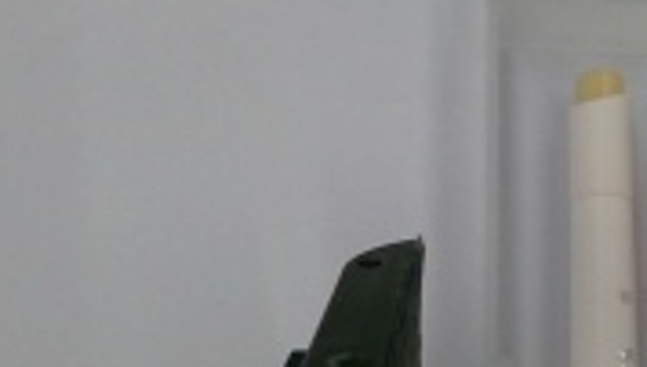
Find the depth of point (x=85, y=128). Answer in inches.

7.0 inches

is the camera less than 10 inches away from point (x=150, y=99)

Yes

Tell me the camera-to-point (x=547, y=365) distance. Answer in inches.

5.8 inches

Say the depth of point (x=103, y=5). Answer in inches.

7.4 inches

